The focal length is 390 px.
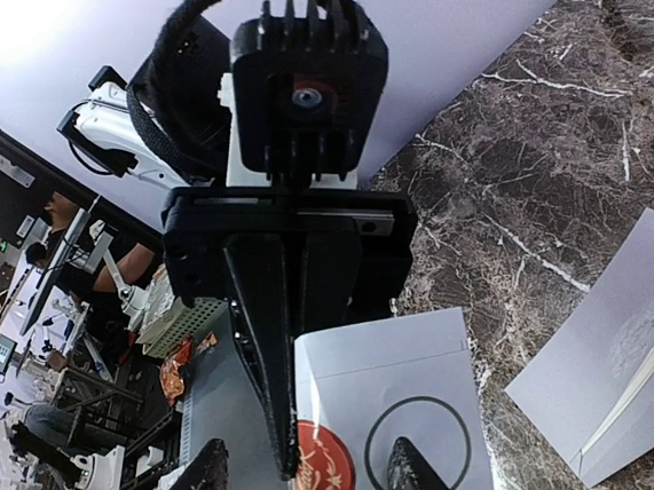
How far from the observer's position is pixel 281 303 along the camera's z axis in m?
0.122

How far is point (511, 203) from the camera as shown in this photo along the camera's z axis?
421 mm

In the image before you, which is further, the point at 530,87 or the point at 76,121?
the point at 530,87

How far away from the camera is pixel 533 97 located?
1.560 ft

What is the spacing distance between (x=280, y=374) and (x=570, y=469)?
272 mm

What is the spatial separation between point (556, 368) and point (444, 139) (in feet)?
1.316

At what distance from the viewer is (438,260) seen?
1.532 feet

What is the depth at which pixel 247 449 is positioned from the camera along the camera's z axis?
1.713 feet

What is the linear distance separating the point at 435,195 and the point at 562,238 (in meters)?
0.211

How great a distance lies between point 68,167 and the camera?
61.7 centimetres

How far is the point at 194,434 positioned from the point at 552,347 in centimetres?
63.0

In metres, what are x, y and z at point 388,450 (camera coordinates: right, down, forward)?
(0.018, 0.056, 0.097)

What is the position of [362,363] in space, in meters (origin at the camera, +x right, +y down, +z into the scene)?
(0.010, 0.034, 0.108)

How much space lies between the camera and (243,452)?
524mm

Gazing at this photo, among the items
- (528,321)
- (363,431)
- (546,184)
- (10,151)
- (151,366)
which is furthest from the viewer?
(151,366)

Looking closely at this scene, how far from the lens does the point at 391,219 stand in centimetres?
15.6

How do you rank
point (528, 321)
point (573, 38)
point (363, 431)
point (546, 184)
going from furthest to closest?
1. point (573, 38)
2. point (546, 184)
3. point (528, 321)
4. point (363, 431)

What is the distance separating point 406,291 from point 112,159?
389 millimetres

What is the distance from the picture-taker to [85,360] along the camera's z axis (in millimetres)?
3134

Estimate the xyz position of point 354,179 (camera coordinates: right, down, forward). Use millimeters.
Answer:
(11, -26, 154)

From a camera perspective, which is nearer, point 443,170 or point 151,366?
point 443,170

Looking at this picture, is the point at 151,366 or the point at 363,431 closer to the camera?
the point at 363,431

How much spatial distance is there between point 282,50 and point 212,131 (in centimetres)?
11.1
